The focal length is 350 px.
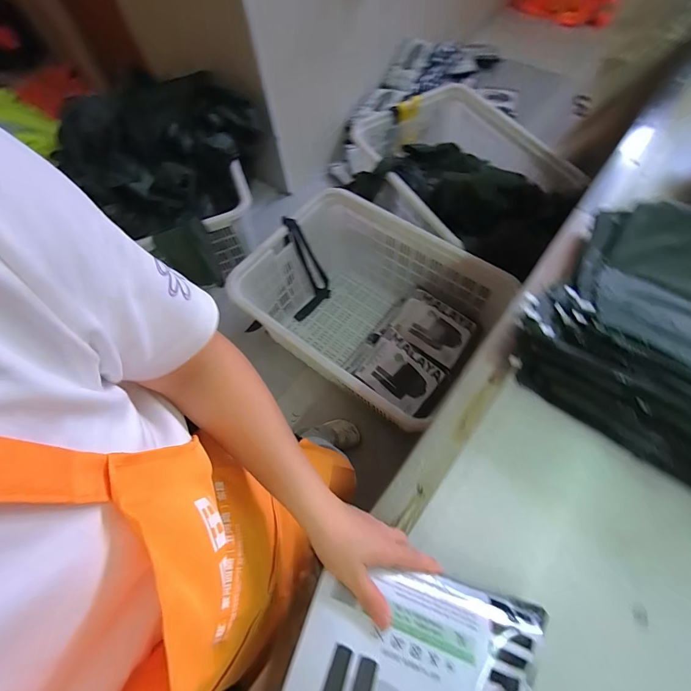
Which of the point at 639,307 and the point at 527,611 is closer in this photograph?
the point at 527,611

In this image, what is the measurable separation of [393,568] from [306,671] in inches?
4.41

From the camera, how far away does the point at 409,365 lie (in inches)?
45.80

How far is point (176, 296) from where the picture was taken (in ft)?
0.756

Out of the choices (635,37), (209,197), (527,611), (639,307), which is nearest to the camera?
(527,611)

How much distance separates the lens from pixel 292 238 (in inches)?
49.75

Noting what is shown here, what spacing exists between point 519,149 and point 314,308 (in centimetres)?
120.5

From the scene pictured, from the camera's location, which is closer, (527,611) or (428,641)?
(428,641)

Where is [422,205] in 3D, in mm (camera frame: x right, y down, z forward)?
(280, -507, 1254)

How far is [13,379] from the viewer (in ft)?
0.426

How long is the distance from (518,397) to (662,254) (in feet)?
1.069

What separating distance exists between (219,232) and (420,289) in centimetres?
79.3

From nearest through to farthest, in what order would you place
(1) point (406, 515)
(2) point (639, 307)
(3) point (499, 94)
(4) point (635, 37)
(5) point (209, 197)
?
(1) point (406, 515)
(2) point (639, 307)
(4) point (635, 37)
(5) point (209, 197)
(3) point (499, 94)

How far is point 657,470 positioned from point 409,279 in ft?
3.328

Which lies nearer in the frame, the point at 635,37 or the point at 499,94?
the point at 635,37

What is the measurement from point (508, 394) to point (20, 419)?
1.659 ft

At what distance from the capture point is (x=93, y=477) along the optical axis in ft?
0.525

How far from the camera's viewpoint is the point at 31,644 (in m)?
0.144

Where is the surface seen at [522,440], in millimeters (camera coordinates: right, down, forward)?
(242, 130, 473)

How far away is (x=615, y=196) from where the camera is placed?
67.5cm

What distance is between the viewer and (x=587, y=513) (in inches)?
16.93

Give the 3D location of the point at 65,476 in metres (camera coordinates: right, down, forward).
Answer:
(-0.120, 0.056, 0.148)

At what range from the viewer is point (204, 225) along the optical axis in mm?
1275
